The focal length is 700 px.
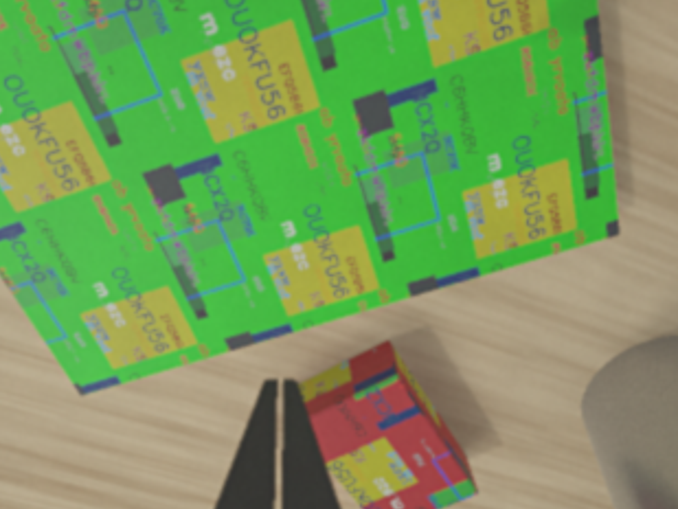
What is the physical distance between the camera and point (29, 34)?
18.9 centimetres

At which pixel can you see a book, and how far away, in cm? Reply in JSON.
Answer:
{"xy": [268, 108], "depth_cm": 20.7}

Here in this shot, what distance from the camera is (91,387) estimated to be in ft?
0.825

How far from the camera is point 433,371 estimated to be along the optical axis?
0.280 m

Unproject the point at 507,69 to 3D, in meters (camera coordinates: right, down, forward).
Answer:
(0.048, -0.053, 0.208)

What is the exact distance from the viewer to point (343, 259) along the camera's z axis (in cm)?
23.5

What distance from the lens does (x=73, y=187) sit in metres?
0.212

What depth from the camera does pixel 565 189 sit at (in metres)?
0.230

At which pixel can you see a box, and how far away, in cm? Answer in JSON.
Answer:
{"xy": [387, 439], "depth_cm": 26.5}

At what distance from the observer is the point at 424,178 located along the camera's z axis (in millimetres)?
223

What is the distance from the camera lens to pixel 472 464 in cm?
30.9

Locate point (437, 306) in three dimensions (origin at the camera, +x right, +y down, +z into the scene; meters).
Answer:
(0.037, 0.020, 0.264)
